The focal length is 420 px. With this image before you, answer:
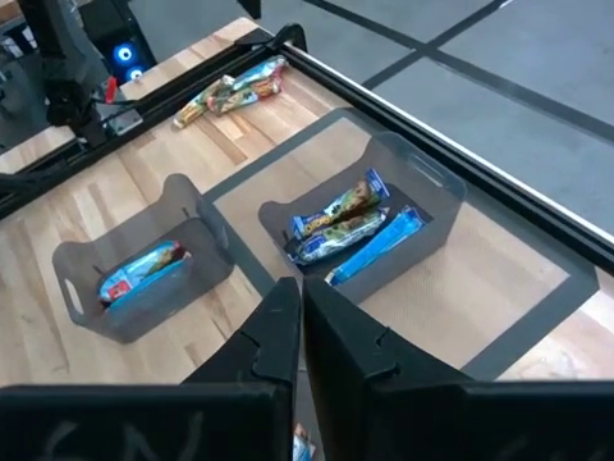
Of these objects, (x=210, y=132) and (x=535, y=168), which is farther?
(x=535, y=168)

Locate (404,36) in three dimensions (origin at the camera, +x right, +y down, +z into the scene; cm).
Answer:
(50.5, -101.1, 221.7)

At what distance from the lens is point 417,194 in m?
0.525

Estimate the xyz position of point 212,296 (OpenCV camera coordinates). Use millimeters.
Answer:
(-117, 81, 510)

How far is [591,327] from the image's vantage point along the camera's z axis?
426mm

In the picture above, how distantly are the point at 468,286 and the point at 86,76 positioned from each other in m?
0.614

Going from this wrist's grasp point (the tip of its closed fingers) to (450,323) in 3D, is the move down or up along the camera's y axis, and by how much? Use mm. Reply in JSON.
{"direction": "down", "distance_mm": 78}

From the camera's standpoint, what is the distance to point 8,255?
604 millimetres

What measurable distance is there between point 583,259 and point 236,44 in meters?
0.673

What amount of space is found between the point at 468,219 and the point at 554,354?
170 mm

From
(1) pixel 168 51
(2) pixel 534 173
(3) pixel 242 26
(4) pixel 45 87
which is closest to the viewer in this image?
(4) pixel 45 87

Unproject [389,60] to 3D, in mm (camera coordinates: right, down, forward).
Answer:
(407, -847, 2121)

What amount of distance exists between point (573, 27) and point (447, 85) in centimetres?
67.8

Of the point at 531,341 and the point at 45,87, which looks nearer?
the point at 531,341

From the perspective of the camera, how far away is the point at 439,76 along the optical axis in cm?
197.9

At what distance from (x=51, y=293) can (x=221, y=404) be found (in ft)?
2.054

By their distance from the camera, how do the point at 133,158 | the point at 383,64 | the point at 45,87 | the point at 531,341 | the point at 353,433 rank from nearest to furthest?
1. the point at 353,433
2. the point at 531,341
3. the point at 45,87
4. the point at 133,158
5. the point at 383,64

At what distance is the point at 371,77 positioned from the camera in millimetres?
2063

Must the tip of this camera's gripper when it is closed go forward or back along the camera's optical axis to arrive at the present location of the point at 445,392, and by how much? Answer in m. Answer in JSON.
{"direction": "back", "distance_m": 0.066}

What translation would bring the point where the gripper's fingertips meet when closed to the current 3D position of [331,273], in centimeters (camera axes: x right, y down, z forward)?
(2.7, 3.1, 37.3)

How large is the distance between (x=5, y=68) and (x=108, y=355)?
2454 millimetres

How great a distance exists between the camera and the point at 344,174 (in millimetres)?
525

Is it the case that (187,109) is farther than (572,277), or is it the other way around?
(187,109)

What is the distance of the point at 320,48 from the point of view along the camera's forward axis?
7.514ft

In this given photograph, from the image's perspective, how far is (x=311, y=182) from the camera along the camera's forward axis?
0.590m

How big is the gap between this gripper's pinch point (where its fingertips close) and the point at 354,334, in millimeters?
36

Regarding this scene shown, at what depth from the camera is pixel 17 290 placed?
0.563 meters
